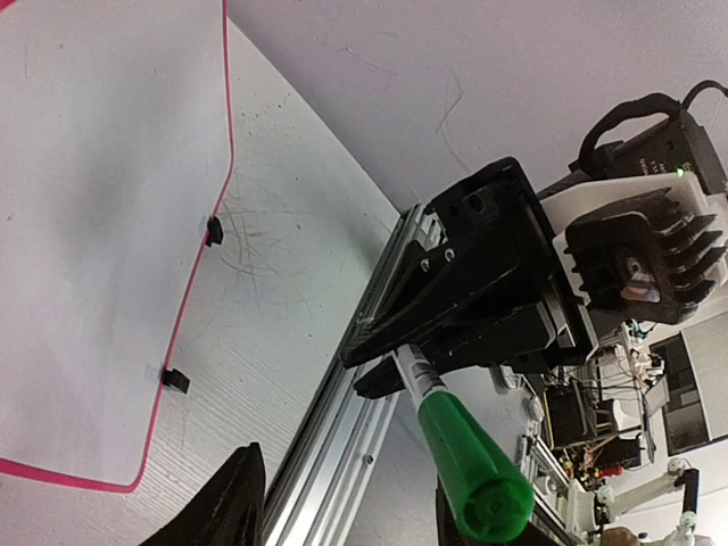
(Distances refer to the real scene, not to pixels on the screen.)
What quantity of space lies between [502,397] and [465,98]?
0.569 m

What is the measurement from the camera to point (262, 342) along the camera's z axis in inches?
15.51

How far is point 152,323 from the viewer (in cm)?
25.5

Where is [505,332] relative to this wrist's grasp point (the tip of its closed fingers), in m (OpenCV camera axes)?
(0.058, -0.026, 0.048)

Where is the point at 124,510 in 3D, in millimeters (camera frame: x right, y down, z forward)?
(-183, 194, 228)

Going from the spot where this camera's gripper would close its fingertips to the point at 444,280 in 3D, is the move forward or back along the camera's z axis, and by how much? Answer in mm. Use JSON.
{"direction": "forward", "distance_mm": 47}

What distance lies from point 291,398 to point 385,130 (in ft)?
1.531

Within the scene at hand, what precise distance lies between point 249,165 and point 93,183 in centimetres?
33.4

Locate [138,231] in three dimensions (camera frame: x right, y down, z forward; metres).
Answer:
(-0.134, -0.021, 0.215)

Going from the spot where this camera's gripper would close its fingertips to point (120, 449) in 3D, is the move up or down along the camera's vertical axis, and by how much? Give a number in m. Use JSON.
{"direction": "down", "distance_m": 0.068}

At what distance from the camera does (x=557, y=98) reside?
51.1 cm

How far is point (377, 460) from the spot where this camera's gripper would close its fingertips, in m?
0.388

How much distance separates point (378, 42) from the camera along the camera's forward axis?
0.557m

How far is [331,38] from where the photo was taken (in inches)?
22.54

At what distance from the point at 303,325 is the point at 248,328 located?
2.93 inches

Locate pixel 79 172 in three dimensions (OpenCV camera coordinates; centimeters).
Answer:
(-12.3, -4.2, 14.0)

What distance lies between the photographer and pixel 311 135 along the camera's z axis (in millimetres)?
596

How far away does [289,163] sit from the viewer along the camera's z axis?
53.4cm

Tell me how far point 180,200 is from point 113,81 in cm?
13.7

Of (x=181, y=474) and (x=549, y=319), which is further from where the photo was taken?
(x=181, y=474)

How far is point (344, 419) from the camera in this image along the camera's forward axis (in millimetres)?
418

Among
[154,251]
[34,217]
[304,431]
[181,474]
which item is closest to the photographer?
[34,217]

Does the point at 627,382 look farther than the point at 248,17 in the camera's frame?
Yes

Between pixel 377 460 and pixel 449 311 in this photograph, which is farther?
pixel 377 460

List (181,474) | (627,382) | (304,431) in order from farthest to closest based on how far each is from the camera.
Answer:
(627,382), (304,431), (181,474)

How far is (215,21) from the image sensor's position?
259mm

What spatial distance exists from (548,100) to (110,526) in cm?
74.4
